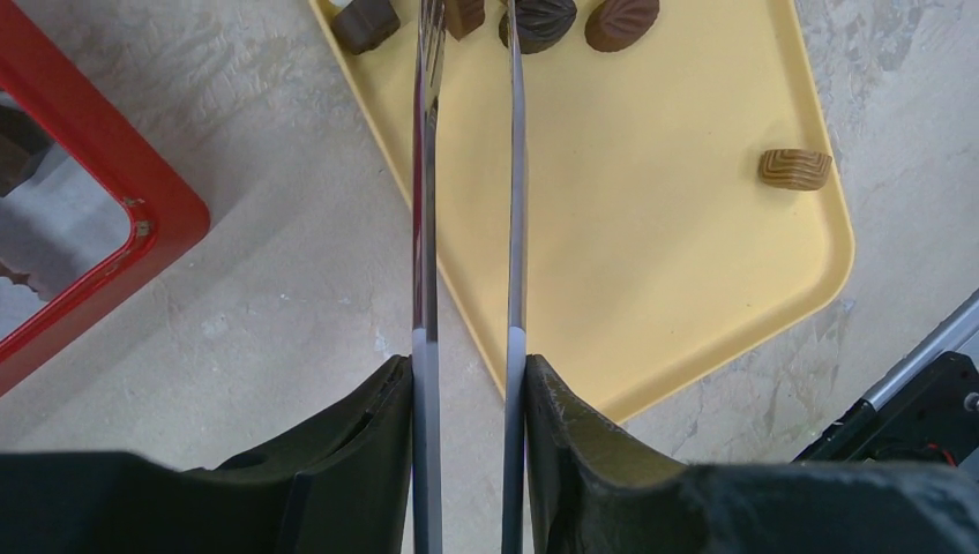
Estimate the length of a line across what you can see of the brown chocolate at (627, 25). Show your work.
Actual size ~ 3.1 cm
Opposite edges: (585, 25), (651, 25)
Size in pixels = 651 - 585 = 66 px
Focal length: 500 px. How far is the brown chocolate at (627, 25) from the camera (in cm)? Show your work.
Depth = focal length * actual size / size in pixels = 500 * 3.1 / 66 = 23.5 cm
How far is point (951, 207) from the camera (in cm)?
31.3
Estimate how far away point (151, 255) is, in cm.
18.0
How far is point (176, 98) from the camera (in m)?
0.209
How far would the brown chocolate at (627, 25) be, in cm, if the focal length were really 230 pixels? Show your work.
Depth = focal length * actual size / size in pixels = 230 * 3.1 / 66 = 10.8 cm
